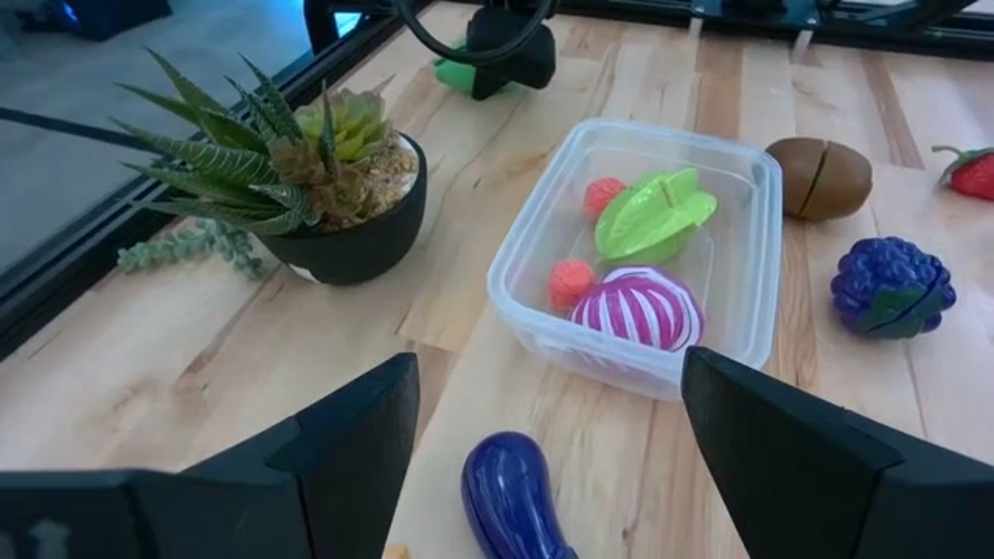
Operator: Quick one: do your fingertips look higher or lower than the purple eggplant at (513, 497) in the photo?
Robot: In the photo, the fingertips appear higher than the purple eggplant at (513, 497).
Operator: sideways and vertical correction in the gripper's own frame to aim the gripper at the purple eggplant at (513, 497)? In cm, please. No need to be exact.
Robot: The in-plane displacement from the gripper axis to the purple eggplant at (513, 497) amounts to 1 cm left and 8 cm down.
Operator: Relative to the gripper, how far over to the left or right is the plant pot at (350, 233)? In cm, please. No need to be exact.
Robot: The left/right gap between the gripper fingers and the plant pot at (350, 233) measures 8 cm left.
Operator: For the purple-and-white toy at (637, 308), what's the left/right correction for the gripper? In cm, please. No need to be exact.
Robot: With respect to the gripper tips, the lateral displacement of the purple-and-white toy at (637, 308) is 5 cm right.
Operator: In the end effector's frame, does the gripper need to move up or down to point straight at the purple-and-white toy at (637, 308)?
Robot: In the gripper's frame, the vertical direction toward the purple-and-white toy at (637, 308) is down.
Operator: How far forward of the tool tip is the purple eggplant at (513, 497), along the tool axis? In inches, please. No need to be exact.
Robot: The forward distance from the fingertips along the approach axis to the purple eggplant at (513, 497) is 2 in.
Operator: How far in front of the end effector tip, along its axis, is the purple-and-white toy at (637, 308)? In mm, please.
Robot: The gripper's remaining advance to be level with the purple-and-white toy at (637, 308) is 113 mm.
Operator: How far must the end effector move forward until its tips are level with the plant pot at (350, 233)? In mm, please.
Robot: Along where the gripper points, the separation between its tips and the plant pot at (350, 233) is 143 mm.
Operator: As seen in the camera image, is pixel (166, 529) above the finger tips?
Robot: No.
